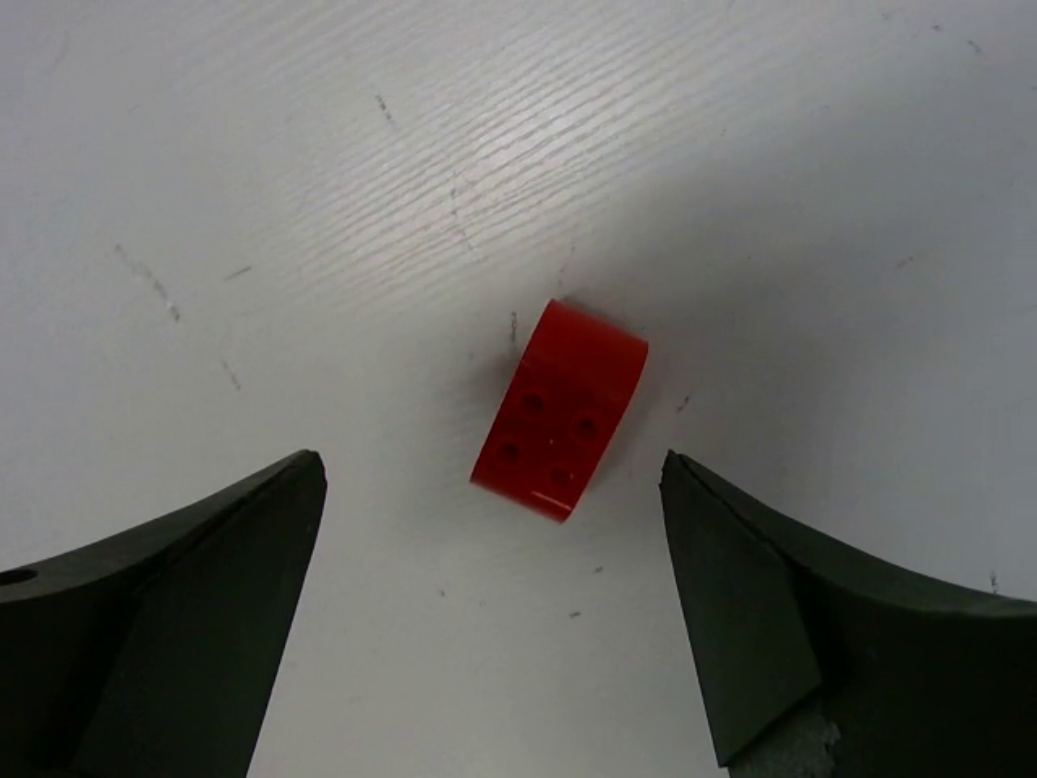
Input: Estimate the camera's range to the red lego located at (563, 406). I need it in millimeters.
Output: 174
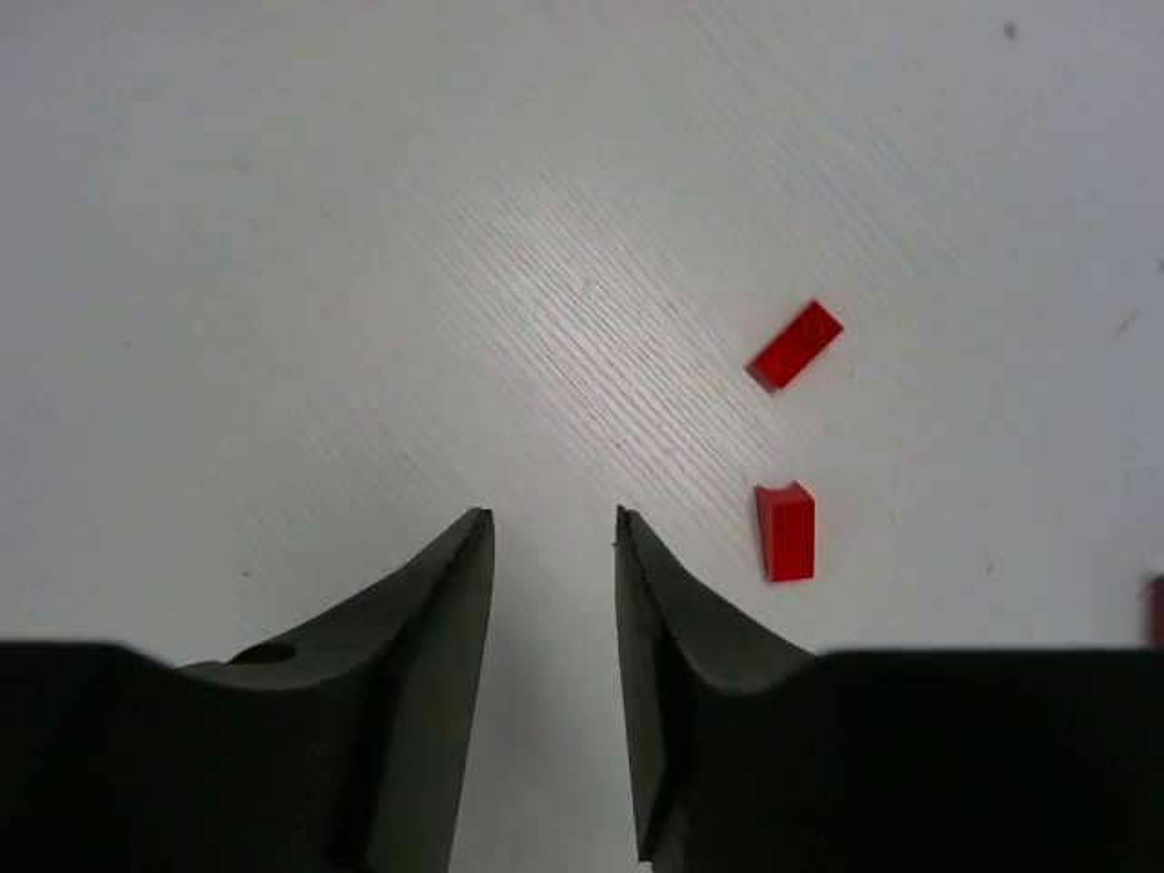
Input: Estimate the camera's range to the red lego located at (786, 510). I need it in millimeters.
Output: 255
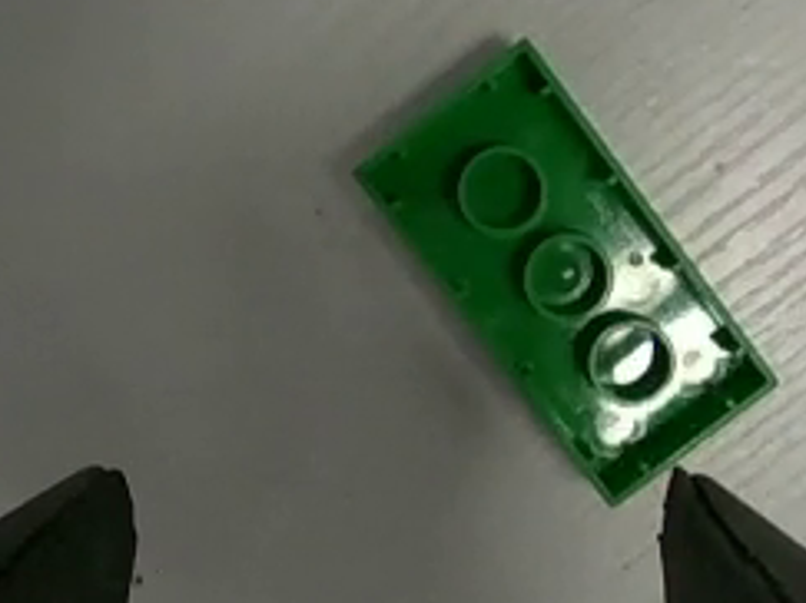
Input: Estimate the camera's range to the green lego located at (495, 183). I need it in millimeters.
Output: 192
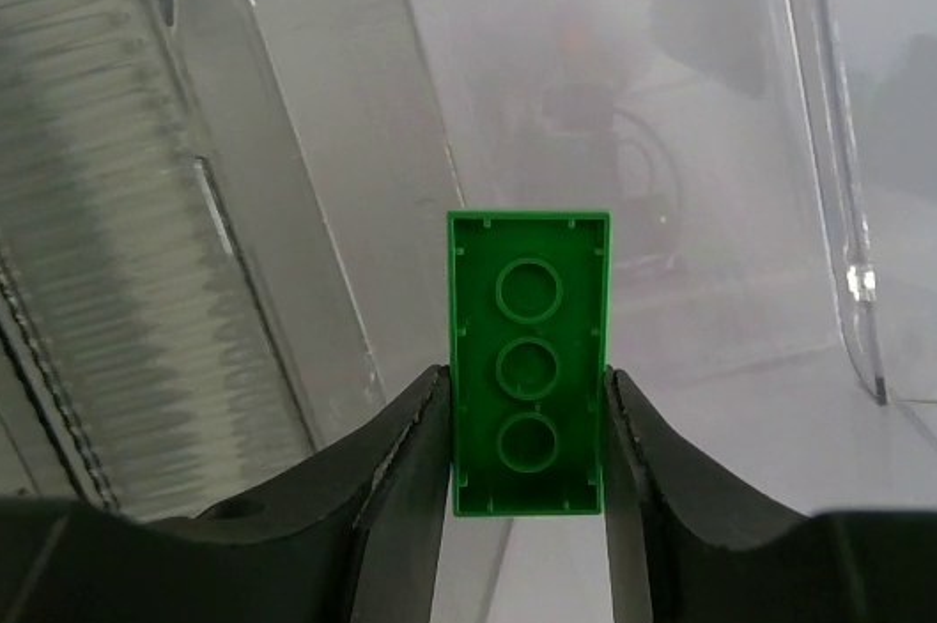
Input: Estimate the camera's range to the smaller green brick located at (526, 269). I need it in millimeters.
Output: 139
